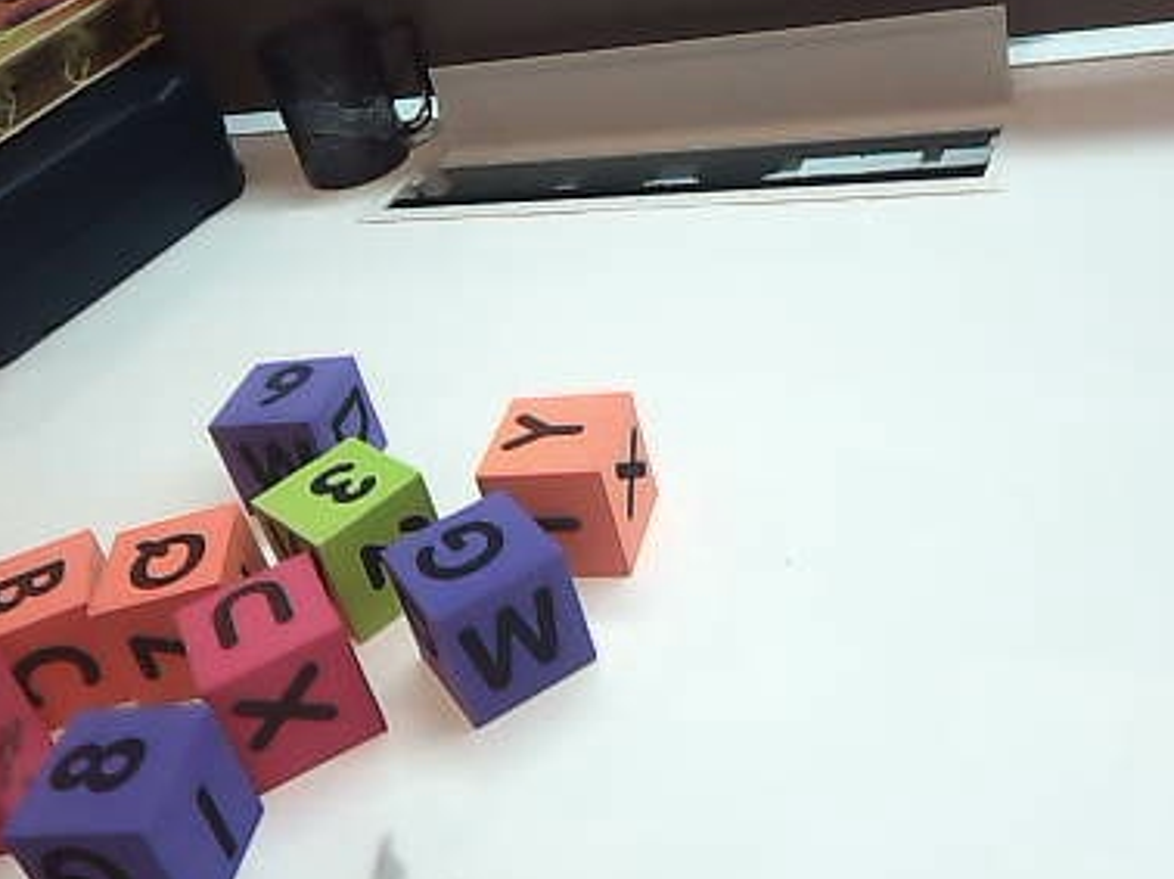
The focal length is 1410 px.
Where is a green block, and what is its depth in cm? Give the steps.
Pixel: (355, 498)
Edges: (316, 565), (417, 473)
Size in the image = sqrt((417 - 316)^2 + (565 - 473)^2) = 137 px
True size ≈ 5.0 cm
Distance from the camera = focal length * true size / size in the image = 1410 * 5.0 / 137 = 51.5 cm
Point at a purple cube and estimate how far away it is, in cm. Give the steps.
Pixel: (486, 582)
Edges: (451, 517), (536, 693)
Size in the image = sqrt((536 - 451)^2 + (693 - 517)^2) = 195 px
True size ≈ 6.8 cm
Distance from the camera = focal length * true size / size in the image = 1410 * 6.8 / 195 = 49.2 cm
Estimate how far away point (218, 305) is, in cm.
83.6
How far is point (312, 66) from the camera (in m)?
0.911
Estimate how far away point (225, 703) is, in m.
0.461
